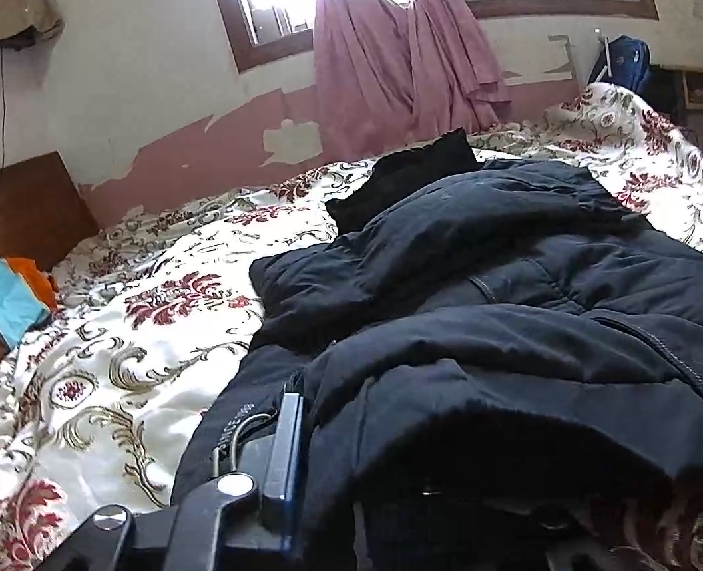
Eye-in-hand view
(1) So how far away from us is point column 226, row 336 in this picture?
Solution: 0.44 m.
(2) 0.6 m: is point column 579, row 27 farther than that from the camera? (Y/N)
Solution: Y.
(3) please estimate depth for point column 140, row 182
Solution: 1.51 m.
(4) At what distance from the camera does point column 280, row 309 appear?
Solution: 0.43 m.
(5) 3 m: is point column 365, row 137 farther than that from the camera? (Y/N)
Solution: N.
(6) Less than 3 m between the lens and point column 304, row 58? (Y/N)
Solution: Y.
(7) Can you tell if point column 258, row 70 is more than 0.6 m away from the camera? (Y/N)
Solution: Y.
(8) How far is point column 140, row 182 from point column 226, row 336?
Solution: 1.38 m.
